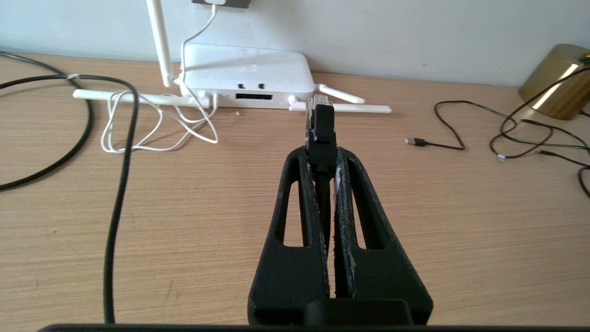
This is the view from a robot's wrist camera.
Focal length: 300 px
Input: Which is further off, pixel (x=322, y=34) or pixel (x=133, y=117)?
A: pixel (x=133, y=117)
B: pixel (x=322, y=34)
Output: B: pixel (x=322, y=34)
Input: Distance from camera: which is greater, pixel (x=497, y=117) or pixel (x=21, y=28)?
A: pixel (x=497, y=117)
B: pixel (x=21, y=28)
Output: A: pixel (x=497, y=117)
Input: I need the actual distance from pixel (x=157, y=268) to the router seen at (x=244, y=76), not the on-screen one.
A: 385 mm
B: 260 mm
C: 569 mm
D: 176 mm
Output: B: 260 mm
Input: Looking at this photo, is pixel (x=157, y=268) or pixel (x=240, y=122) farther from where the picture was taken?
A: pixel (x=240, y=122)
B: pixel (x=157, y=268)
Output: A: pixel (x=240, y=122)
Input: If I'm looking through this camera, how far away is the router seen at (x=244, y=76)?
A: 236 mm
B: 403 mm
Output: B: 403 mm
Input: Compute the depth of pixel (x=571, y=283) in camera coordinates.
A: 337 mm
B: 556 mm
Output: A: 337 mm
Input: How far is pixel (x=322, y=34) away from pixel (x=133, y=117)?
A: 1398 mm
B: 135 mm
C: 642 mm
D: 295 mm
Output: D: 295 mm
